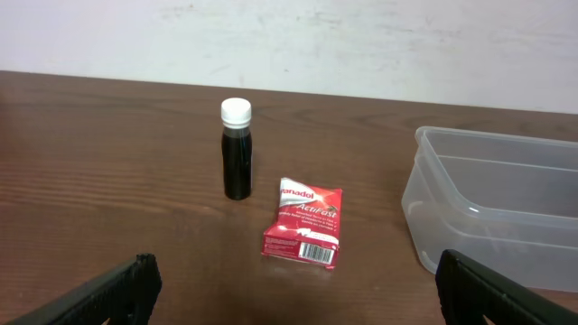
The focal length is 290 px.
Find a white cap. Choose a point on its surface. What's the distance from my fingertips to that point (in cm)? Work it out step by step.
Where the fingertips would meet: at (287, 267), depth ≈ 9.5 cm
White cap: at (236, 106), depth ≈ 29.0 cm
Ahead = object depth - fingertip depth = 29.0 - 9.5 = 19.5 cm
Right of the fingertips ≈ -5.3 cm
Down from the fingertips ≈ -8.9 cm
Total distance = √(ahead² + right² + down²) = √(19.5² + (-5.3)² + (-8.9)²) = 22.1 cm
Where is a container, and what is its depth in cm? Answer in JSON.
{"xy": [490, 199], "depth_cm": 37.2}
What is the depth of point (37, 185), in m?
0.322
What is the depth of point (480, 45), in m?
0.539
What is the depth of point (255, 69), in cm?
54.9
